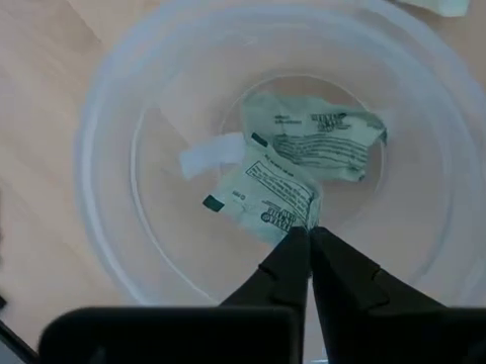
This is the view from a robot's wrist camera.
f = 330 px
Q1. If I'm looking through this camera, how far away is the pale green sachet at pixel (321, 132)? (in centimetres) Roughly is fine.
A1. 11

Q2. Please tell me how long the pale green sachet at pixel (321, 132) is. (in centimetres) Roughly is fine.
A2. 5

